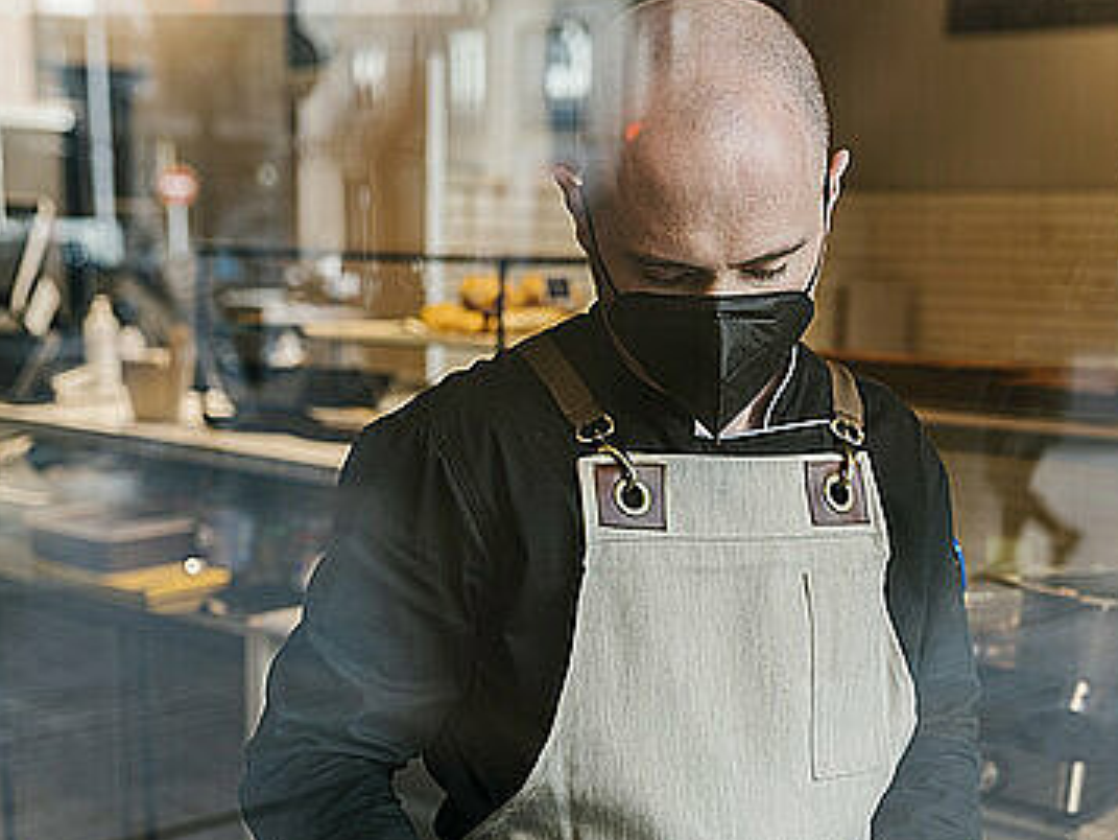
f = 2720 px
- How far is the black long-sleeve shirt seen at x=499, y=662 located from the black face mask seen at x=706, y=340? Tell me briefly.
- Looks like 0.26 meters.
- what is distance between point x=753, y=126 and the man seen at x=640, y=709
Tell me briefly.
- That's roughly 0.37 meters.
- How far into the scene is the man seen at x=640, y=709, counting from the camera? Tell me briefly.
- The man seen at x=640, y=709 sits about 1.74 meters away.
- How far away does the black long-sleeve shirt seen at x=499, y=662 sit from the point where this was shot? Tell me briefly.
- It's about 1.80 meters away.
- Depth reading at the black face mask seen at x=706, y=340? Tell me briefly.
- The camera is 1.70 meters from the black face mask seen at x=706, y=340.
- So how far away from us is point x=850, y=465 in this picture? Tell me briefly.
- 1.82 meters from the camera.
